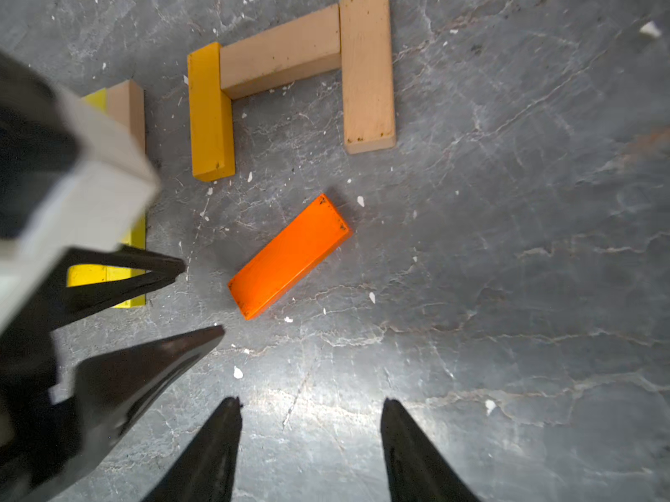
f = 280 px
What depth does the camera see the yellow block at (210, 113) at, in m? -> 0.201 m
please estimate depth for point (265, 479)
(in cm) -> 19.2 cm
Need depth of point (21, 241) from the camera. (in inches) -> 2.2 in
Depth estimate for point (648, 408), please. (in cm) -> 14.1 cm
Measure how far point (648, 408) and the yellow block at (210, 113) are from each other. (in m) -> 0.293 m
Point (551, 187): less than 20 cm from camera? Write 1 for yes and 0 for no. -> 1
